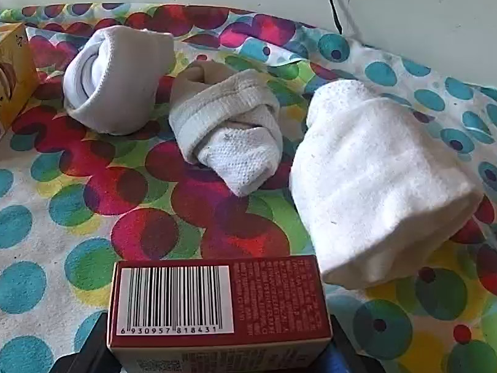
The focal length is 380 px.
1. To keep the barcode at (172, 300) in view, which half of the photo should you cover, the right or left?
right
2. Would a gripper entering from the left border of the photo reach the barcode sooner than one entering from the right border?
yes
